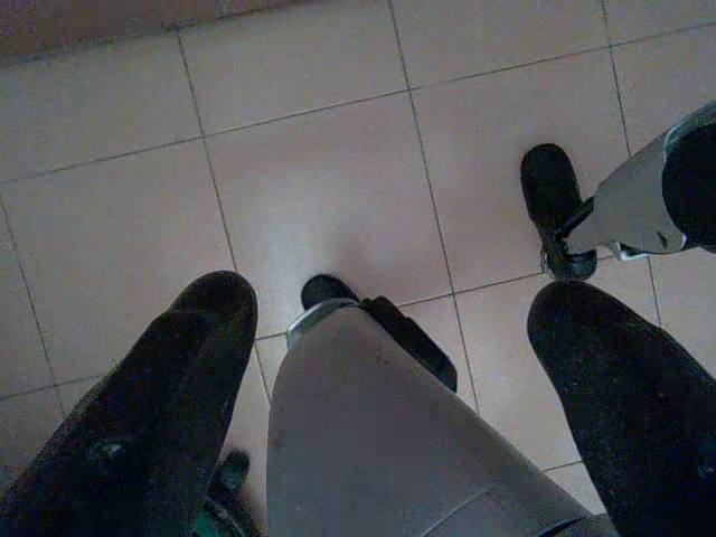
Question: From where this photo was taken, how far away is the point at 570,170, in cm?
Answer: 60.4 cm.

Question: Camera distance of the point at 534,253, in cm?
Answer: 62.4 cm.

Question: Quick check: how far is the point at 526,286 from the point at 84,319, in cm?
Answer: 60.1 cm.

Question: Could you estimate how far the point at 281,18 is from the camera, in cm?
Answer: 57.1 cm.

Question: Can you measure the point at 281,18 to the point at 331,79, in cm?
Answer: 9.8 cm.

